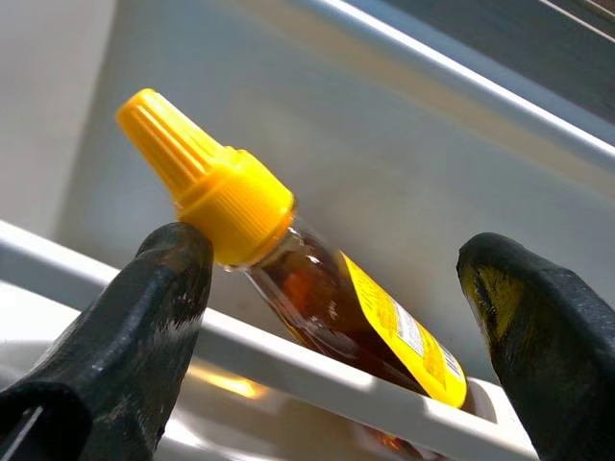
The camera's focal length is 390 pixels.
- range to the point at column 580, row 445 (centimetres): 6.1
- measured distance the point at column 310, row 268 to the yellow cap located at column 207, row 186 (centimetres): 3.5
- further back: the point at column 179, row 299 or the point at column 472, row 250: point at column 472, row 250
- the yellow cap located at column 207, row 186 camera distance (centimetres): 8.9
